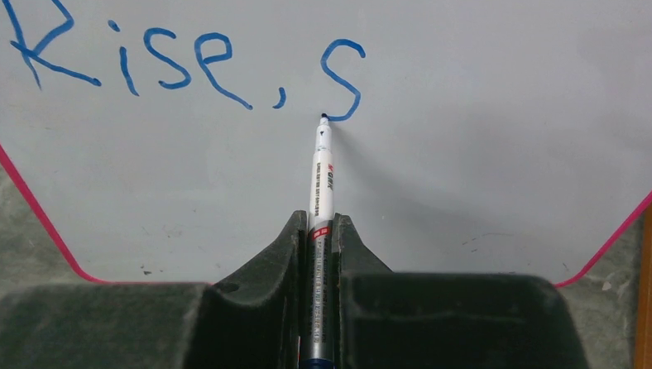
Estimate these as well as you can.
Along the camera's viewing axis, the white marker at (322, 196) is 14.6 cm out.
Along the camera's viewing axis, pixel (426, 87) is 18.4 cm out.
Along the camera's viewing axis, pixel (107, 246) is 26.0 cm out.
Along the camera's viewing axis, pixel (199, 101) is 18.9 cm out.
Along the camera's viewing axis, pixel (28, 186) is 22.5 cm out.
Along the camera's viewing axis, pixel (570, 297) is 33.3 cm out.
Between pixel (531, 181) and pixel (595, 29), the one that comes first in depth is pixel (595, 29).
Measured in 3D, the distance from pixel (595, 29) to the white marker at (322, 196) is 15.3 cm.
